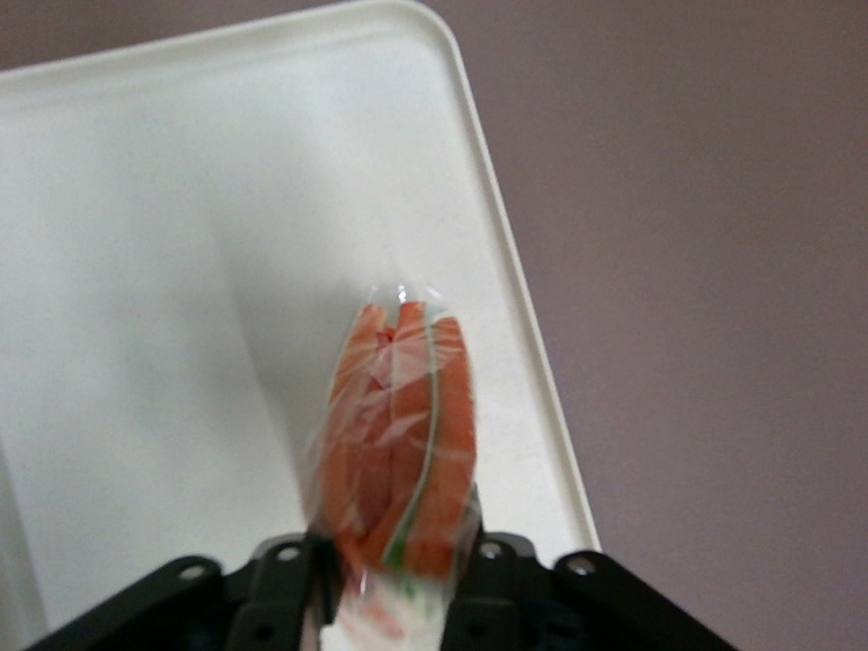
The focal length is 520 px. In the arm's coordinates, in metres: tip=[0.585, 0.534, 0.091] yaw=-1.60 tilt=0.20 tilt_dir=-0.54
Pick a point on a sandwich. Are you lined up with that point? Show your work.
Sandwich: at (402, 434)
Going straight down, the gripper lands at: (407, 505)
Error right in the image ≈ -0.002 m
Error up in the image ≈ 0.024 m
Image right, in the arm's axes = (cos(yaw), sin(yaw)) = (cos(-1.60), sin(-1.60)) = (-0.029, -1.000)
Image up, in the arm's axes = (-sin(yaw), cos(yaw)) = (1.000, -0.029)
Move = error right × image right + error up × image up = -0.002 × (-0.029, -1.000) + 0.024 × (1.000, -0.029) = (0.024, 0.001) m
New position = tip + move = (0.585, 0.534) + (0.024, 0.001) = (0.609, 0.535) m
Length of the move = √(0.024² + 0.001²) = 0.024 m
Lined up (within 0.02 m)? 0.024 ≥ 0.02, so no
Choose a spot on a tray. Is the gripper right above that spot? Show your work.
Tray: at (163, 271)
Going straight down, the gripper lands at: (407, 505)
Error right in the image ≈ -0.111 m
Error up in the image ≈ 0.086 m
Image right, in the arm's axes = (cos(yaw), sin(yaw)) = (cos(-1.60), sin(-1.60)) = (-0.029, -1.000)
Image up, in the arm's axes = (-sin(yaw), cos(yaw)) = (1.000, -0.029)
Move = error right × image right + error up × image up = -0.111 × (-0.029, -1.000) + 0.086 × (1.000, -0.029) = (0.089, 0.109) m
New position = tip + move = (0.585, 0.534) + (0.089, 0.109) = (0.674, 0.643) m
Length of the move = √(0.089² + 0.109²) = 0.141 m
Lined up (within 0.02 m)? 0.141 ≥ 0.02, so no
